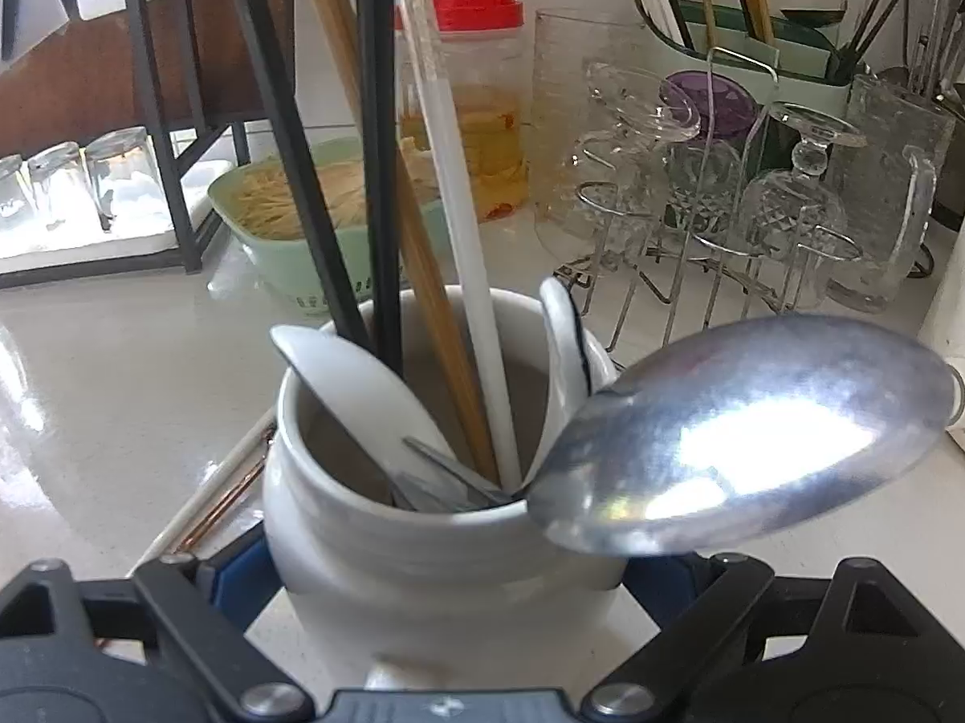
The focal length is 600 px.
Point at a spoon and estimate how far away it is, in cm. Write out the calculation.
Location: (370, 401)
Endpoints: (347, 433), (405, 384)
Size in pixels = √((405 − 347)² + (433 − 384)²) = 76 px
Real size ≈ 1.3 cm
Depth = focal length × real size ÷ size in pixels = 600 × 1.3 ÷ 76 = 10.3 cm
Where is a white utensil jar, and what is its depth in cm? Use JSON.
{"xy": [469, 600], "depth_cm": 9.2}
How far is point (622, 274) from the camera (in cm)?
36.9
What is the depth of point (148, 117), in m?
0.310
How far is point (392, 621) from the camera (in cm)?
9.4
